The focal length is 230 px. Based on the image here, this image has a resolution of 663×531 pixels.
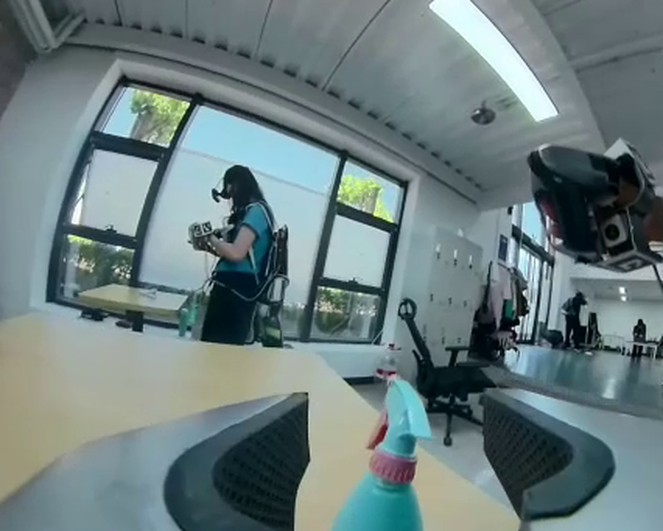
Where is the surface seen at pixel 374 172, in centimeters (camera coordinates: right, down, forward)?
(50.7, -121.0, 291.0)

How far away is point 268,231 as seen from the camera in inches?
58.07

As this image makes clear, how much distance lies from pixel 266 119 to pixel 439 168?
7.217 feet

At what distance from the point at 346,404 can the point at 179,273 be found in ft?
7.452

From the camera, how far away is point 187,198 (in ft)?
7.380

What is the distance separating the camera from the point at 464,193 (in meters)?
3.020

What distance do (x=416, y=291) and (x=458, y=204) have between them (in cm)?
166.0

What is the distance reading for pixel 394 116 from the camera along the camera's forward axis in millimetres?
2292

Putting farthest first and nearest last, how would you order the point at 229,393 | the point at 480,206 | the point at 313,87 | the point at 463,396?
1. the point at 480,206
2. the point at 313,87
3. the point at 463,396
4. the point at 229,393

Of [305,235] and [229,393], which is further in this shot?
[305,235]

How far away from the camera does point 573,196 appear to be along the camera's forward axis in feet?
0.480

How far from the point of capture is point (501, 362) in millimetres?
2715

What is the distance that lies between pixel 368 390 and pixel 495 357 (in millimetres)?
2246

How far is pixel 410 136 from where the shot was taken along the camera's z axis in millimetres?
2545

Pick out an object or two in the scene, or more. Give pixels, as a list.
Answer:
- pink collar (394, 467)

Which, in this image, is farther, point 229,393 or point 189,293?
point 189,293

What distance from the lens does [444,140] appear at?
240.4cm

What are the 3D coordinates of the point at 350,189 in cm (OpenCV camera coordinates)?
(21.0, -92.4, 281.0)
